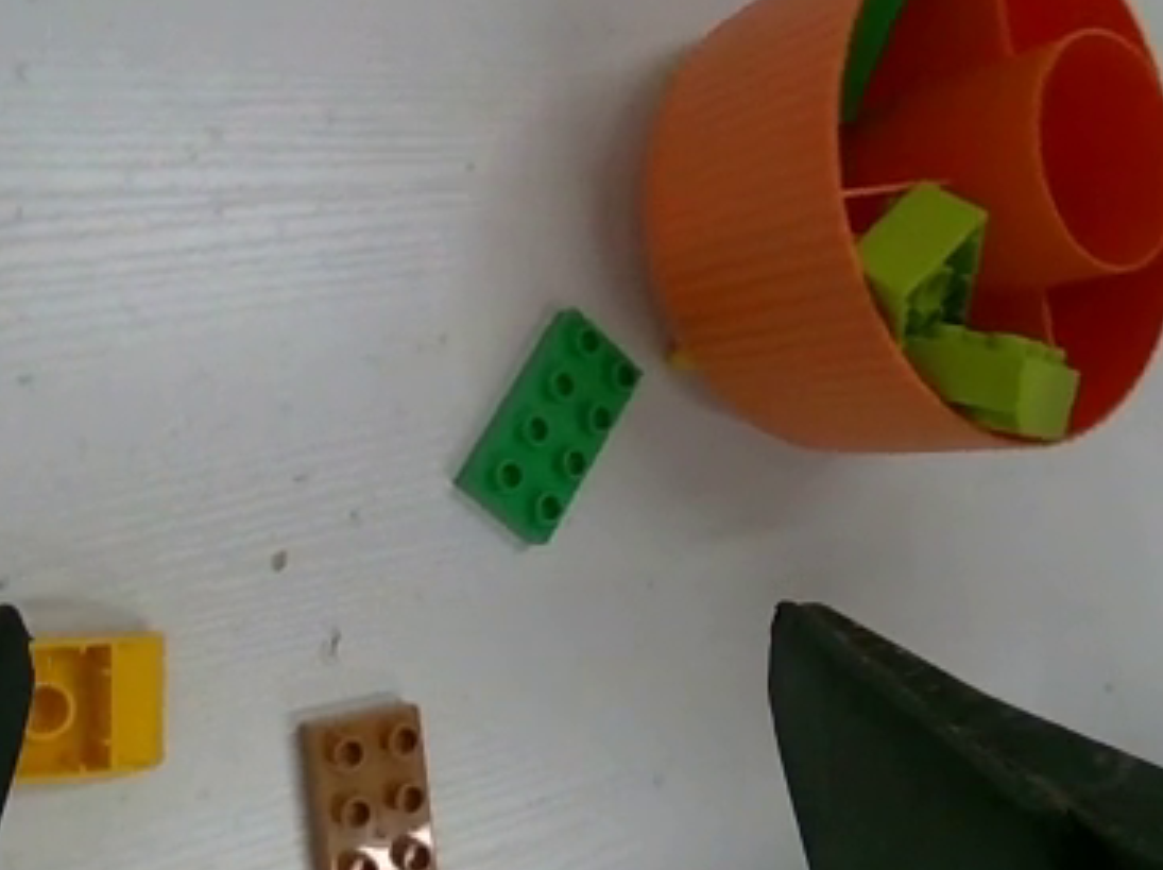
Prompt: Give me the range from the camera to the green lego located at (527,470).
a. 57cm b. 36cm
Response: b

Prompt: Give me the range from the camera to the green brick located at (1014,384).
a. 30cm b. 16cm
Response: a

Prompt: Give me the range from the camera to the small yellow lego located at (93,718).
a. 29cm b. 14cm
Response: a

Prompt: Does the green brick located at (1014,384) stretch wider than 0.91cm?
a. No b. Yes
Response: b

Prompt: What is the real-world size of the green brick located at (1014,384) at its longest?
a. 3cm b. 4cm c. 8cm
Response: b

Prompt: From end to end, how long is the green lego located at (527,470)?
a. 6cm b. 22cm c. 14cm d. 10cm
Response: a

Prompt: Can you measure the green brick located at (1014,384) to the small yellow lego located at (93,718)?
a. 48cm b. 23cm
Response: b

